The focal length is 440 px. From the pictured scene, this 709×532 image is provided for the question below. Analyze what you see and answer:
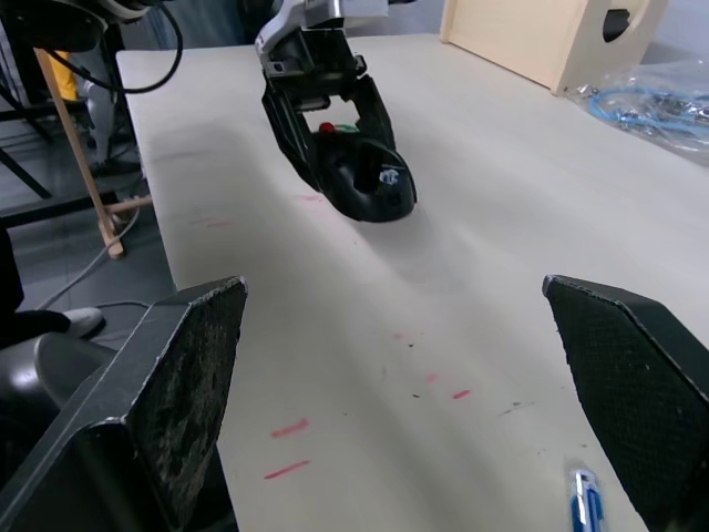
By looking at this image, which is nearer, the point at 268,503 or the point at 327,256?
the point at 268,503

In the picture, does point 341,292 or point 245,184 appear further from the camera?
point 245,184

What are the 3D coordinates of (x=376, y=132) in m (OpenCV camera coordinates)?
(0.017, -0.096, 0.334)

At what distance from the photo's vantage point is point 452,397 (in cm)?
24.3

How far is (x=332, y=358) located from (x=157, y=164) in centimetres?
29.6

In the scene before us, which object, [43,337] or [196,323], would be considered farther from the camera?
[43,337]

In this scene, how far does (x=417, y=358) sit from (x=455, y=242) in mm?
123

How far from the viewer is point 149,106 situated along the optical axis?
0.540m

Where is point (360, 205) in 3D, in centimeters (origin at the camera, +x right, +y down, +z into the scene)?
(0.4, -3.6, 30.2)

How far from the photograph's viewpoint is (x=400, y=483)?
0.676 feet

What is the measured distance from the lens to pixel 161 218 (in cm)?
36.7

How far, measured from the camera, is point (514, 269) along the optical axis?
0.330m

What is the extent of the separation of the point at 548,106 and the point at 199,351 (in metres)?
0.665

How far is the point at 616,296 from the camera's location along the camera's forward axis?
79mm

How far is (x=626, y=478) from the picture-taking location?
7.4 cm

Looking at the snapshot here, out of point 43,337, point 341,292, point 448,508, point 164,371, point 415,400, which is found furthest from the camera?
point 43,337

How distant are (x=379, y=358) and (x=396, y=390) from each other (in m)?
0.024

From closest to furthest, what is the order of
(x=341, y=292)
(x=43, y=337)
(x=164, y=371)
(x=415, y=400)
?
(x=164, y=371)
(x=415, y=400)
(x=341, y=292)
(x=43, y=337)

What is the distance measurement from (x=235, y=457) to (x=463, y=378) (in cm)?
13.2

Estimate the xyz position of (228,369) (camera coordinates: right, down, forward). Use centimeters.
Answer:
(-2.6, 2.3, 8.9)

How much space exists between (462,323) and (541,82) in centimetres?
56.5

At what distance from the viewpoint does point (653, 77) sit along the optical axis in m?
0.665

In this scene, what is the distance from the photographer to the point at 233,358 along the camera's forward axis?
0.300ft
